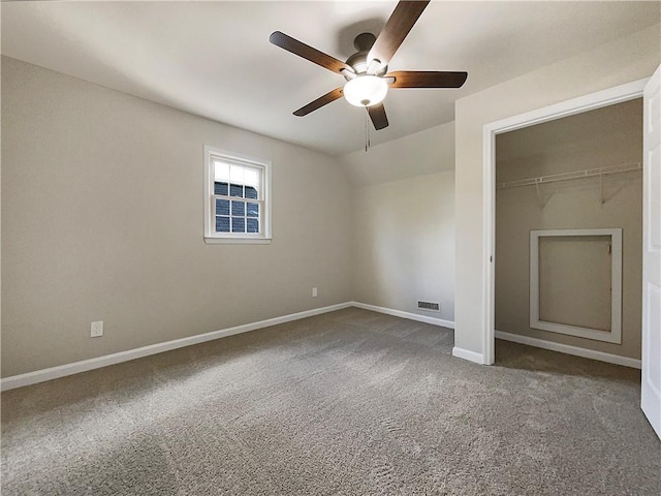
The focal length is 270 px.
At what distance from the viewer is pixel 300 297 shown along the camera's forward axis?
4.20m

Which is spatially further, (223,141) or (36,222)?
(223,141)

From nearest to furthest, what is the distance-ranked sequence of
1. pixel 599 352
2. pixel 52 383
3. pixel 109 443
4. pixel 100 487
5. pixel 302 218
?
pixel 100 487, pixel 109 443, pixel 52 383, pixel 599 352, pixel 302 218

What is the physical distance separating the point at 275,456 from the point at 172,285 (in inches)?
86.5

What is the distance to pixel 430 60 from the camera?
217cm

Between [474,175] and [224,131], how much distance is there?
290 cm

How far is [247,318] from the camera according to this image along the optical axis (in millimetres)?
3596

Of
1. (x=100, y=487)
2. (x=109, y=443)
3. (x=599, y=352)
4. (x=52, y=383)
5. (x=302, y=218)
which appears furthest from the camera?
(x=302, y=218)

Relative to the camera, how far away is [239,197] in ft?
11.9

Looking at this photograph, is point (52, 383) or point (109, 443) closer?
point (109, 443)

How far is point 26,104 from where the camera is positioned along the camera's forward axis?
2.20 m

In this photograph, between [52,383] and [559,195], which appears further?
[559,195]

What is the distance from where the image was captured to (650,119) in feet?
5.78

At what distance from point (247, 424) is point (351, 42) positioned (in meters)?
2.68

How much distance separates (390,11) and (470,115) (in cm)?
139

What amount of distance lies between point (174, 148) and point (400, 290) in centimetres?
361

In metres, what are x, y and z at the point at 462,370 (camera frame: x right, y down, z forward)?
(1.18, 1.10, 2.45)

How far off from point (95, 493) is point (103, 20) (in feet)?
8.81

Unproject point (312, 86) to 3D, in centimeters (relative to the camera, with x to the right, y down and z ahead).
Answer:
(-17, -148, 249)

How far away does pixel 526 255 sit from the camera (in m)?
3.18

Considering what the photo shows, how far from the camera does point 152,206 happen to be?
284 centimetres

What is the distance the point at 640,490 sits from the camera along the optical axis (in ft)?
4.10

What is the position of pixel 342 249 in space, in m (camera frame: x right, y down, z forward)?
(0.21, 0.03, 4.87)
